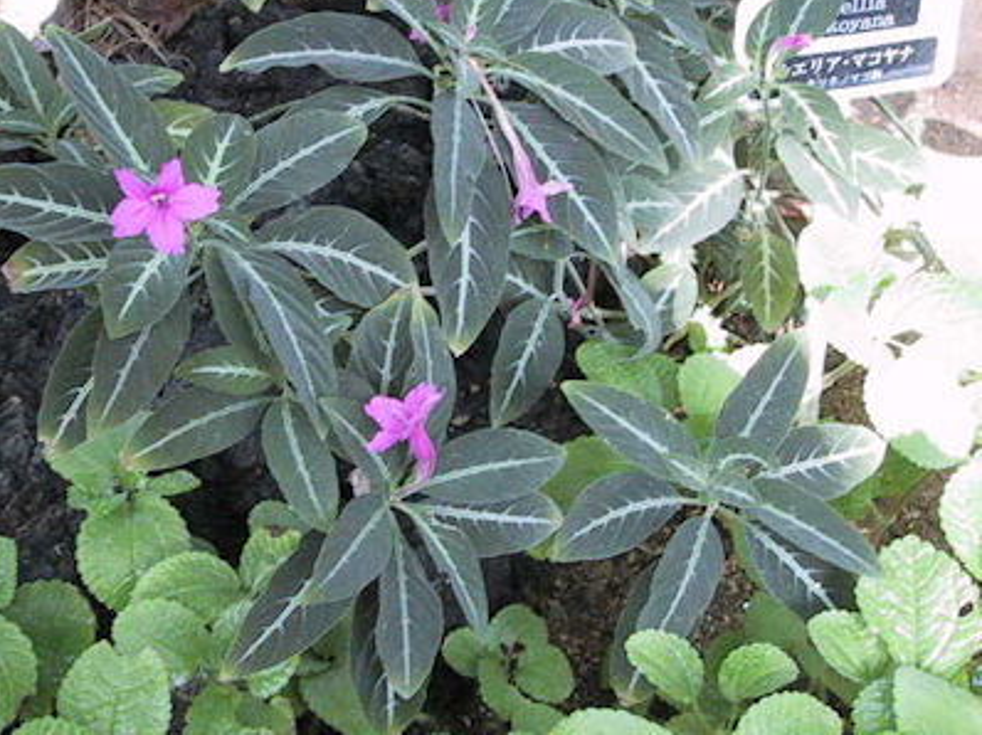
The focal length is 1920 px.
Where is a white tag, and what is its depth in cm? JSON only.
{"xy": [877, 35], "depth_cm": 92.3}
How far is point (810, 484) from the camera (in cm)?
79.3
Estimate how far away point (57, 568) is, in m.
0.849
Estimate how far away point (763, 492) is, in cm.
77.5
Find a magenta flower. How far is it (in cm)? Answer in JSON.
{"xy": [161, 205], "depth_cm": 67.8}
